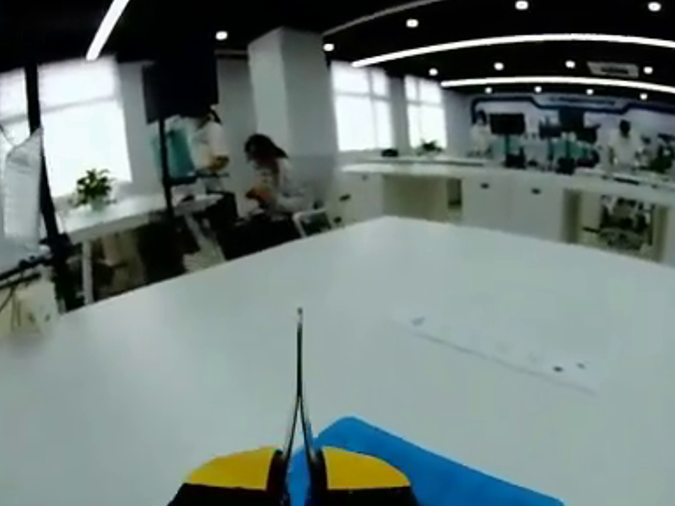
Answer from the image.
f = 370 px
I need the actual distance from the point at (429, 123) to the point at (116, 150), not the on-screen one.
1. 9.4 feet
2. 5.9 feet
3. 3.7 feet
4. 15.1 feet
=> 4
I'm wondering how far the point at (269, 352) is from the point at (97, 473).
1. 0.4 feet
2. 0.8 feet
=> 2
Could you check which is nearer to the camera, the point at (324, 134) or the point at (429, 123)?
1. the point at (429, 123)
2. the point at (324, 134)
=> 2
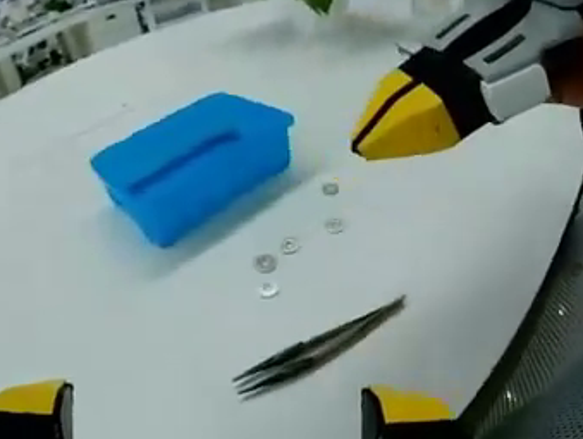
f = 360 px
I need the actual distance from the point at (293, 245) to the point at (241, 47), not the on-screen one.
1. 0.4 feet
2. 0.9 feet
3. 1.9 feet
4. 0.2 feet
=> 3
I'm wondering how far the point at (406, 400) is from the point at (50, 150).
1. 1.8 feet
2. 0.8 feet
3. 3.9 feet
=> 1
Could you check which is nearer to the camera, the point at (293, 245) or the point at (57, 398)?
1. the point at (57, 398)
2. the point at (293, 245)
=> 1
